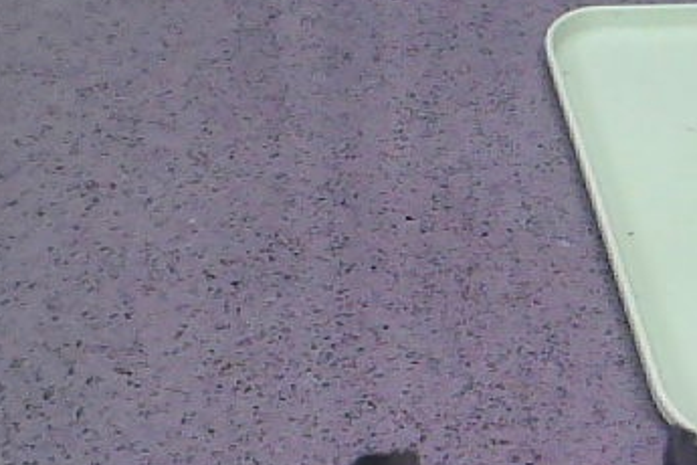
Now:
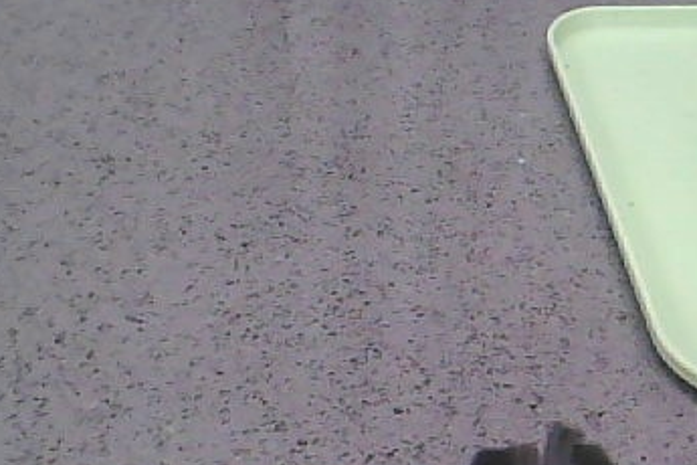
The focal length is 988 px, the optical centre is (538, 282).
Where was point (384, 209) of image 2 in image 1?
[378, 240]
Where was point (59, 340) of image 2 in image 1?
[47, 396]
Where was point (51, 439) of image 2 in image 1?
out of view
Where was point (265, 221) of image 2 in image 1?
[256, 256]
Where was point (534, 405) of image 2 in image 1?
[531, 463]
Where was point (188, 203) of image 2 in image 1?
[176, 236]
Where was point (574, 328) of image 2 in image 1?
[572, 375]
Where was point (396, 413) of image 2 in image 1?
out of view
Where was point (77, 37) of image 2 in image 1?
[57, 42]
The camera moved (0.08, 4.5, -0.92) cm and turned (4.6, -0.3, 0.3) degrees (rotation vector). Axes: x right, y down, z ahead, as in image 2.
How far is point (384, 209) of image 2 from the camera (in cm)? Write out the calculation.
Same point in image 1: (378, 240)
Lens distortion: small
With the camera's turn undone = (378, 240) rotated by (-4.6, 0.3, -0.3) degrees = (383, 320)
Shift in y = 320 − 209 = 111 px
Pixels from centre = 320 − 282 = 38 px
Depth = (focal length × move down − pixels from centre × move ahead) ÷ shift = (988 × 4.5 − 38 × (-0.92)) ÷ 111 = (4446 − (-34.96)) ÷ 111 = 4480.96 ÷ 111 = 40.4 cm
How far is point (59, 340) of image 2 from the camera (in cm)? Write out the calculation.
Same point in image 1: (47, 396)
Lens distortion: small
With the camera's turn undone = (47, 396) rotated by (-4.6, 0.3, -0.3) degrees = (48, 479)
Shift in y = 479 − 340 = 139 px
Pixels from centre = 479 − 282 = 197 px
Depth = (focal length × move down − pixels from centre × move ahead) ÷ shift = (988 × 4.5 − 197 × (-0.92)) ÷ 139 = (4446 − (-181.24)) ÷ 139 = 4627.24 ÷ 139 = 33.3 cm
